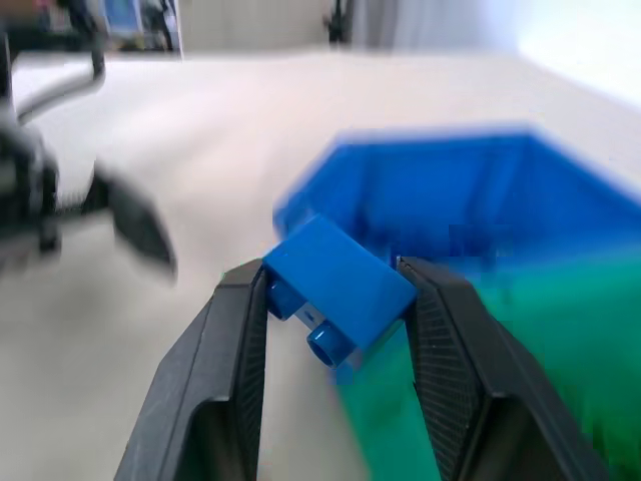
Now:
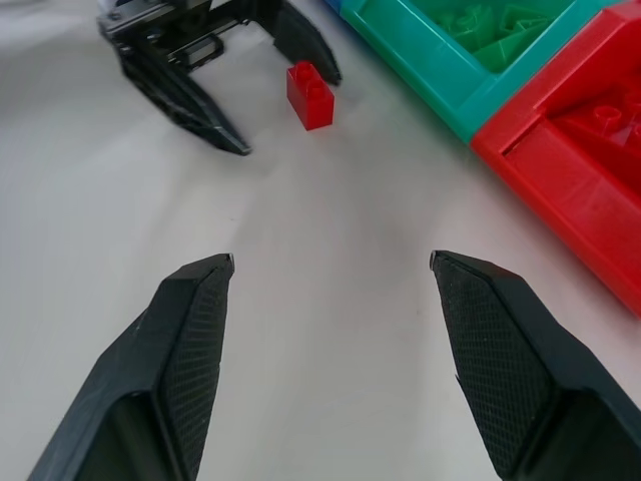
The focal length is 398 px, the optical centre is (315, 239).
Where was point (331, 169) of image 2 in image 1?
out of view
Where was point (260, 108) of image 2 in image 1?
out of view
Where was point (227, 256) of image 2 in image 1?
on the gripper
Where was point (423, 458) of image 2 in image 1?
out of view
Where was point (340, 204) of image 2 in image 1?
out of view
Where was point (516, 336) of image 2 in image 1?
on the gripper
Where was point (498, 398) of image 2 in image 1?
on the gripper
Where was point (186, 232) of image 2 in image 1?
out of view
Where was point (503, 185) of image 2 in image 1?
out of view
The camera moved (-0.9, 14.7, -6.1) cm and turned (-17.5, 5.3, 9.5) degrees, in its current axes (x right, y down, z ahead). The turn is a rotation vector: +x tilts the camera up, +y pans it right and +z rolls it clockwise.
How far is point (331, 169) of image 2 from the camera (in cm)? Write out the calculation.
Same point in image 1: out of view, so can't triangulate
Depth by eye ≈ 20.6 cm
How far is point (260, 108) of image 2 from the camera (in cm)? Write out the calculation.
Same point in image 1: out of view, so can't triangulate
Depth by eye ≈ 22.6 cm
